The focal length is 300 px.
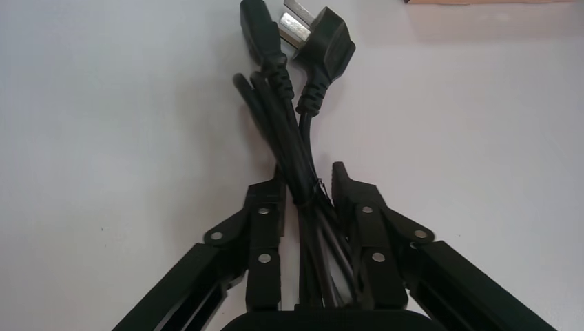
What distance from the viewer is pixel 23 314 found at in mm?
125

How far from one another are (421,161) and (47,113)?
0.206 m

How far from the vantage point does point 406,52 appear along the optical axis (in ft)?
0.664

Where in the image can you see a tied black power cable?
(286, 131)

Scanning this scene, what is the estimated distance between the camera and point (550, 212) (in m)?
0.226

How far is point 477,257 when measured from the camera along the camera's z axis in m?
0.203

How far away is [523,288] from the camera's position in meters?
0.212

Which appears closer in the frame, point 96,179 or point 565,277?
point 96,179

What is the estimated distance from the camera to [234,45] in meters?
0.166

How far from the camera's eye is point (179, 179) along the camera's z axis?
0.493 ft

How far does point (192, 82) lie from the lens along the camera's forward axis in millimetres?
157

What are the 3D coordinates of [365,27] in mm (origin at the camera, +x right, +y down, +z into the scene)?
(46, -92, 194)

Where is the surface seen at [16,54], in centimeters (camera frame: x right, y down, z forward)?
(-12.4, -5.1, 13.4)

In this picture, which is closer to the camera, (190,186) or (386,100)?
(190,186)

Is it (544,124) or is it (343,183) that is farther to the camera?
(544,124)

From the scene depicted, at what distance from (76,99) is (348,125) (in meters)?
0.142

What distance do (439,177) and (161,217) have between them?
6.75 inches

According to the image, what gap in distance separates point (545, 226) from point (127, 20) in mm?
305
